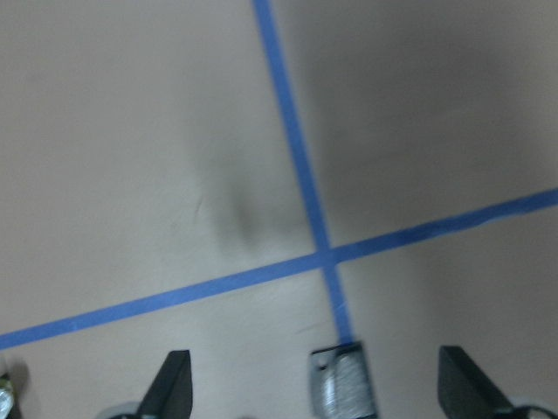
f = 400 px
How far would I have to move to get from the spot at x=141, y=347 to the spot at x=244, y=77 in a straight line? Give it in cm. Answer: 18.6 cm
How far would I have to move to get from the spot at x=430, y=70 to the spot at x=353, y=39 in a straight line? Give it in cm. Answer: 4.9 cm
How far would I have to move to get from the spot at x=274, y=177 to the spot at x=292, y=175 in a straight line? Give it in cm. Answer: 1.1 cm
How far is the spot at x=57, y=162 from me, looking through this camera? Give it in cm. Answer: 25.6 cm
50 cm — is the spot at x=292, y=175 closer than that to the camera? Answer: yes
Distance of the spot at x=141, y=347 from the lens? Give it in cm. Answer: 26.7 cm
How far does the spot at x=430, y=70 lie from the point of view of this shot? Give it in cm. Answer: 23.8 cm
